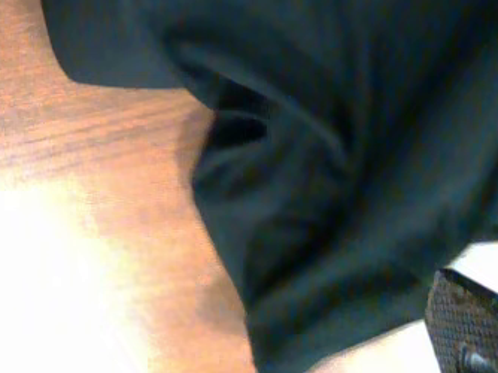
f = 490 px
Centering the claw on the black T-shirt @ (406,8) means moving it 0.119 m to the right and 0.012 m up.
